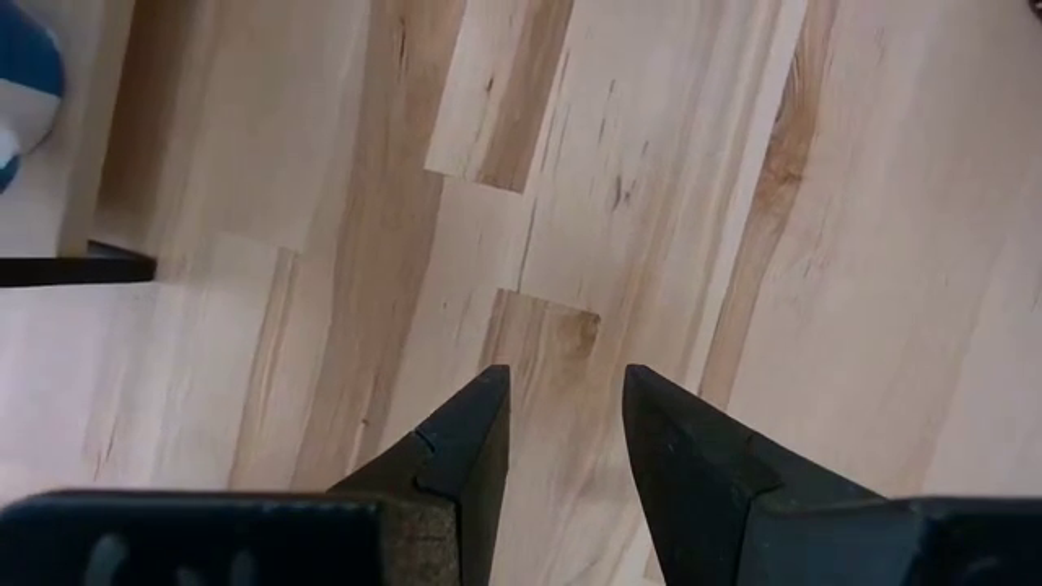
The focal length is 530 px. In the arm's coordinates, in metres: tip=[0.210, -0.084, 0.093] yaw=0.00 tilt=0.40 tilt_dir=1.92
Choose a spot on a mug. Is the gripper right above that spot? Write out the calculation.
Mug: at (30, 57)
Where the gripper would land: (587, 350)
Gap right in the picture: about -0.193 m
Gap up in the picture: about 0.105 m
Picture right, in the arm's axes = (cos(yaw), sin(yaw)) = (cos(0.00), sin(0.00)) = (1.000, 0.000)
Picture up, in the arm's axes = (-sin(yaw), cos(yaw)) = (0.000, 1.000)
Move = gap right * picture right + gap up * picture up = -0.193 * (1.000, 0.000) + 0.105 * (0.000, 1.000) = (-0.193, 0.105) m
Goal = tip + move = (0.210, -0.084) + (-0.193, 0.105) = (0.017, 0.021) m
Length of the move = sqrt((-0.193)^2 + 0.105^2) = 0.220 m
Lined up (within 0.02 m)? 0.220 >= 0.02, so no
